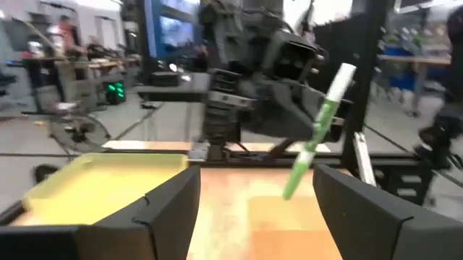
Measured at the fingertips, my distance to the marker located at 318,123 is 11.6 cm.
